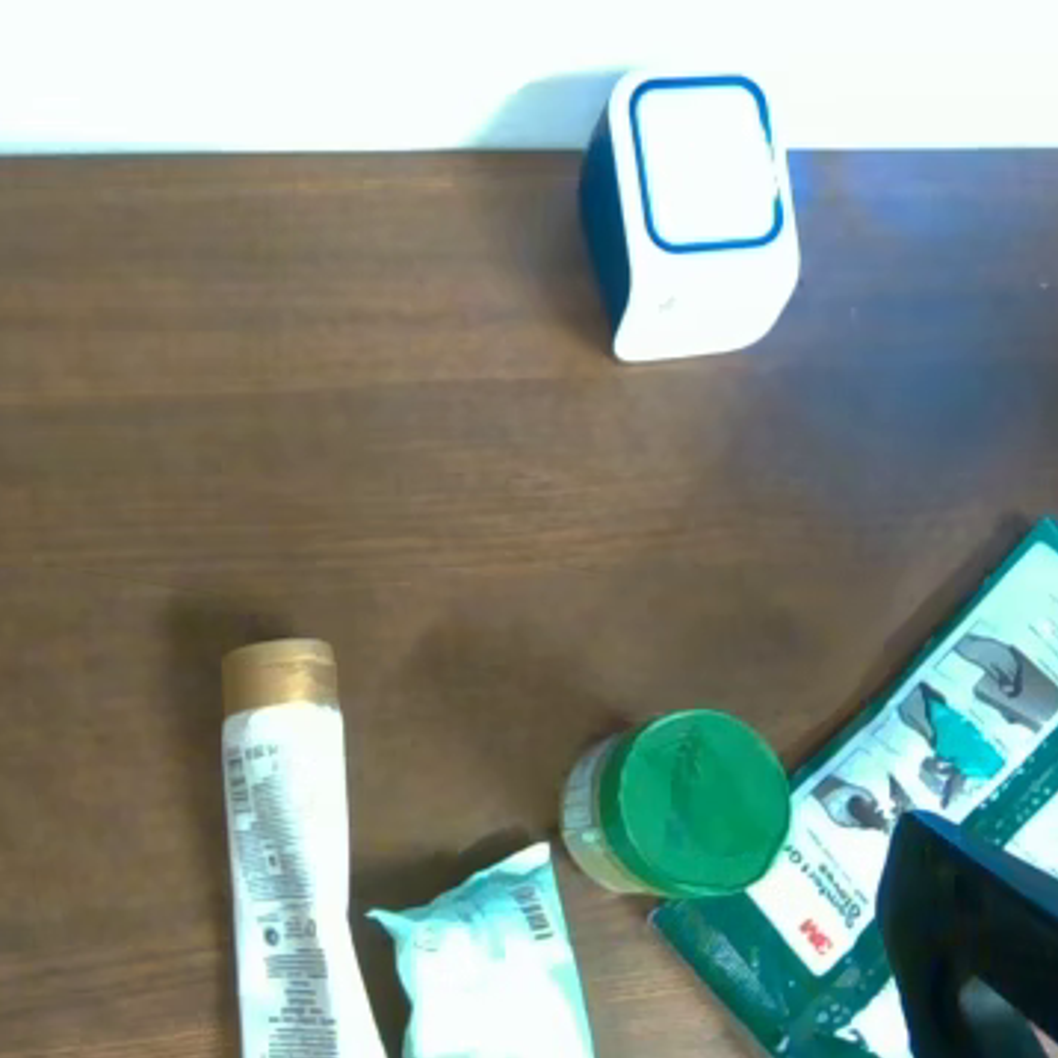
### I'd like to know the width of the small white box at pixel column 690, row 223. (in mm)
Roughly 104 mm.

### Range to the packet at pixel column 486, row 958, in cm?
Roughly 36.5 cm.

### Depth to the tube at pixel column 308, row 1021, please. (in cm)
Roughly 34.9 cm.

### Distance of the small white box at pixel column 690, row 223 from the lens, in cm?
Roughly 46.2 cm.

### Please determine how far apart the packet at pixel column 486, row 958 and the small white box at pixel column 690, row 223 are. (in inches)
Roughly 13.5 in.

